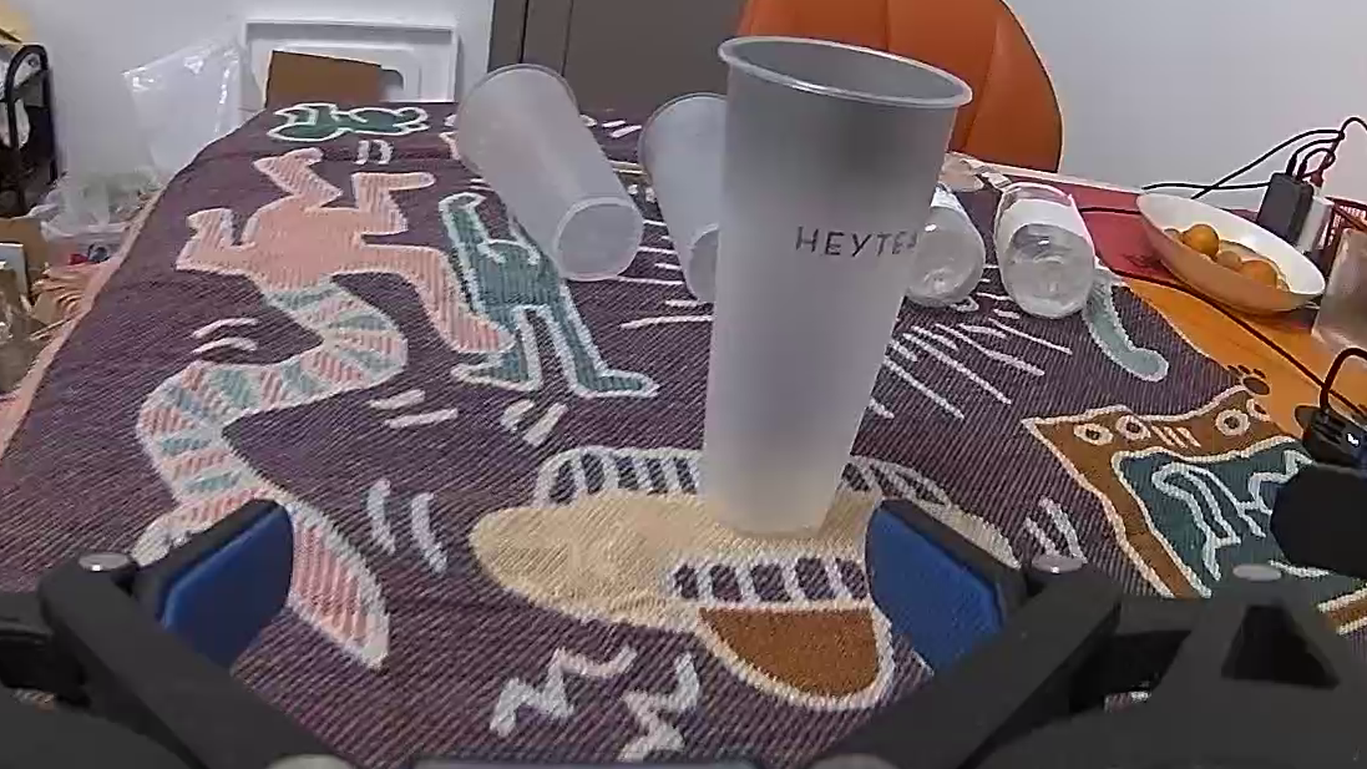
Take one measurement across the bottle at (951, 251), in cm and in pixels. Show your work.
Physical size ~ 6.2 cm
Edges: (940, 306), (961, 204)
Apparent size = sqrt((961 - 940)**2 + (306 - 204)**2) = 104 px
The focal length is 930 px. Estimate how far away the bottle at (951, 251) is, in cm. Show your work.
Distance from the camera = focal length * physical size / apparent size = 930 * 6.2 / 104 = 55.4 cm
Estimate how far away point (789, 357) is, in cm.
30.3
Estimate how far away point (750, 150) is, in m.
0.280
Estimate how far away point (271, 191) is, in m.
0.573
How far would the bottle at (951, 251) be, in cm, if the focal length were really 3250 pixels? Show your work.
Distance from the camera = focal length * physical size / apparent size = 3250 * 6.2 / 104 = 193.8 cm
